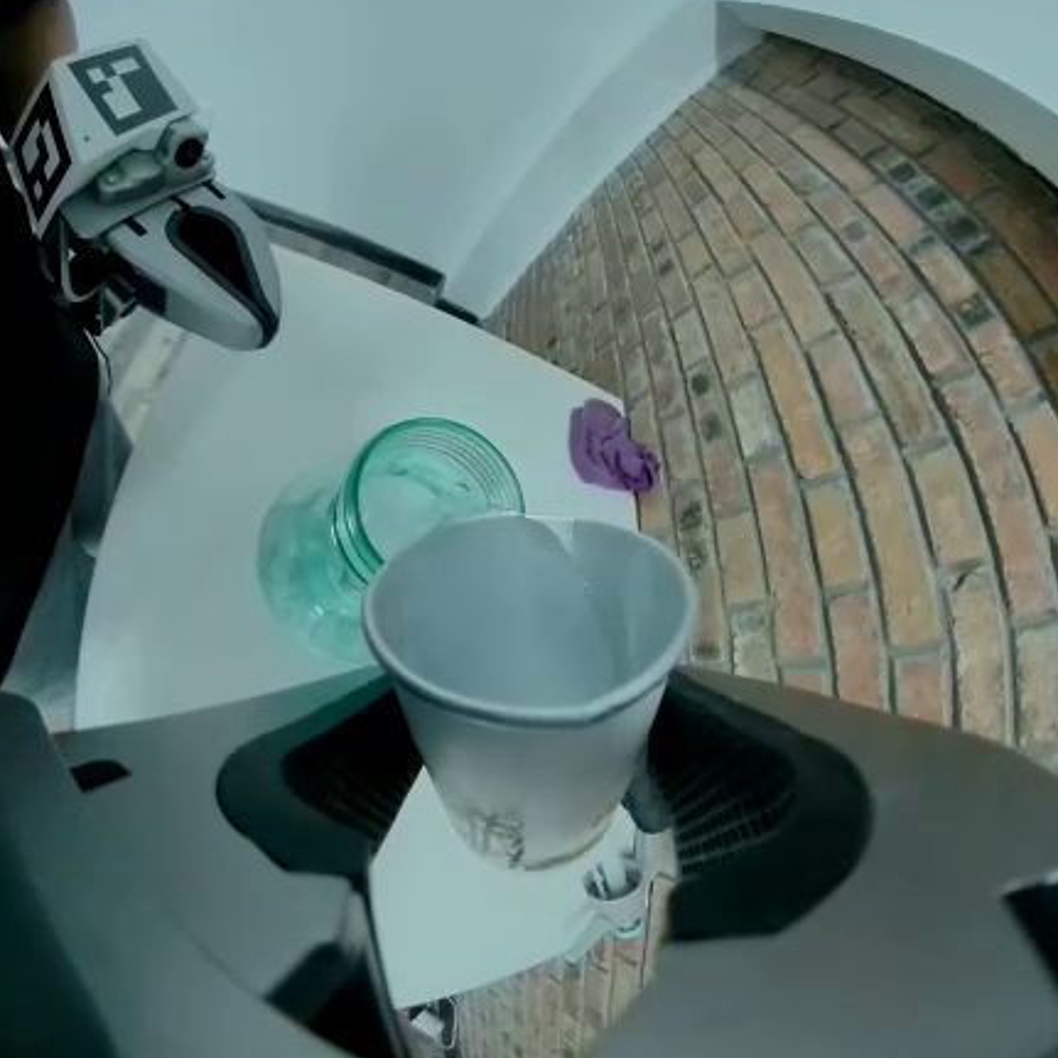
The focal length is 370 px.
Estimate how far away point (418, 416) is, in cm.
39.7
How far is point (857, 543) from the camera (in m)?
0.303
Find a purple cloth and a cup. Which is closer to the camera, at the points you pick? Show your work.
Purple cloth: at (605, 455), depth ≈ 51.4 cm
Cup: at (529, 641), depth ≈ 10.1 cm
Depths: 10.1 < 51.4
Closer to the camera: cup
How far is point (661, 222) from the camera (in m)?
0.671
